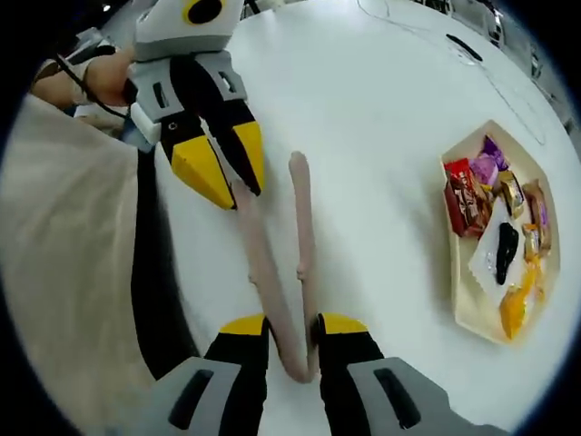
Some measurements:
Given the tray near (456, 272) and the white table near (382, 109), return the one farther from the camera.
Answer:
The white table, I'd say.
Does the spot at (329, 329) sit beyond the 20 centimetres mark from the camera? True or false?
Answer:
false
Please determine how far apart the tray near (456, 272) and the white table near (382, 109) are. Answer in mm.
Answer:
Straight line: 167 millimetres.
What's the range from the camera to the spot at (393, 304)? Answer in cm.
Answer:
Its depth is about 12.1 centimetres.
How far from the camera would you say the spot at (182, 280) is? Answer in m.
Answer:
Looks like 0.175 metres.
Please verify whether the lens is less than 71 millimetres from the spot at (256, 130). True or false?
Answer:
false
